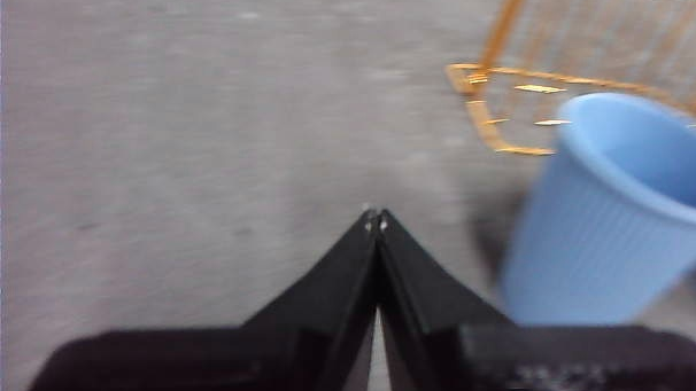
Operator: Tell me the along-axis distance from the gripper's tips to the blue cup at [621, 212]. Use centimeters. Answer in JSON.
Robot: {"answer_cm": 6.0}
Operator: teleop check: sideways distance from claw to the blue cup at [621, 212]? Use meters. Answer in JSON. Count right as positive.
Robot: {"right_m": 0.093}
